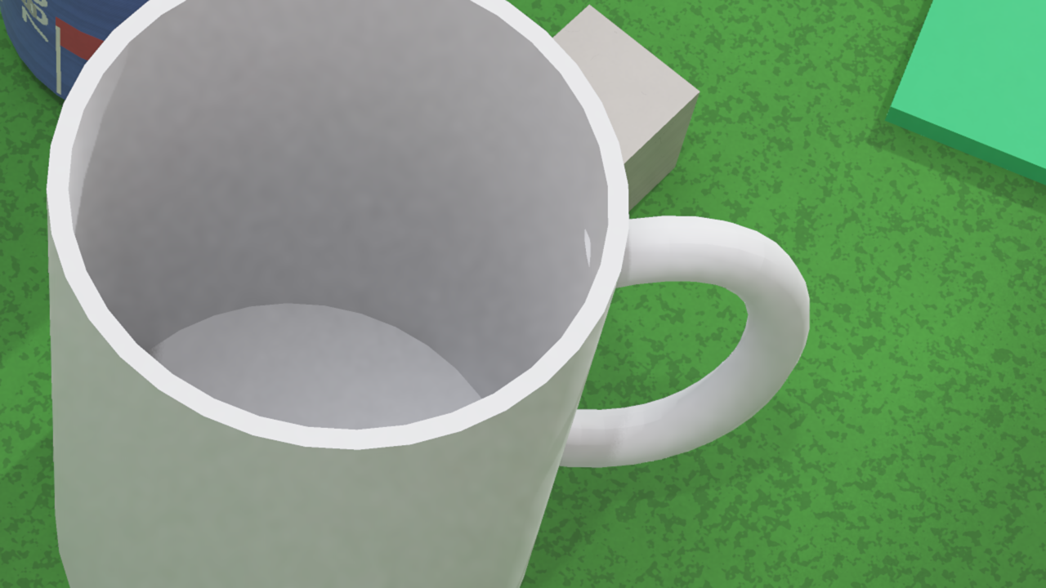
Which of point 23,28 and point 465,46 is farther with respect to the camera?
point 23,28

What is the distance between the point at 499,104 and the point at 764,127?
0.122m

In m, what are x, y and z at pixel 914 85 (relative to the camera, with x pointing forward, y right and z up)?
(0.573, 0.076, 0.040)

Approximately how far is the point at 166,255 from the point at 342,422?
0.155 ft

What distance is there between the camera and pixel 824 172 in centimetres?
56.7

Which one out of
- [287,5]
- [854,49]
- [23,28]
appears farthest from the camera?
[854,49]

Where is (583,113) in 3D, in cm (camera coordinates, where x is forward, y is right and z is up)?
(43.6, 0.9, 2.7)

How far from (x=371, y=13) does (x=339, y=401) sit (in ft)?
0.314

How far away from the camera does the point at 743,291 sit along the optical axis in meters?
0.452

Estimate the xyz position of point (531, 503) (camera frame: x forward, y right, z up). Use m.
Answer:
(0.461, 0.001, -0.033)

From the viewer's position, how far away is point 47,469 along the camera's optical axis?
1.696 feet

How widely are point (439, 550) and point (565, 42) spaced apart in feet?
0.428

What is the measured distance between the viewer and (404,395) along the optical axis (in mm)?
528

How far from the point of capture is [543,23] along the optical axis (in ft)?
1.889

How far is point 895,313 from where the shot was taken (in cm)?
55.4

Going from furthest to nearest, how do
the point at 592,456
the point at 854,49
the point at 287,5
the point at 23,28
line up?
1. the point at 854,49
2. the point at 23,28
3. the point at 592,456
4. the point at 287,5

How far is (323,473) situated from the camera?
411 millimetres

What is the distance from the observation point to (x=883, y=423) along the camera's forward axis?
1.780 feet

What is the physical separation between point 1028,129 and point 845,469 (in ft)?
0.270

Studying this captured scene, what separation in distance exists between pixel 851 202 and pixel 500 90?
128mm

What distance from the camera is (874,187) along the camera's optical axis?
22.33 inches
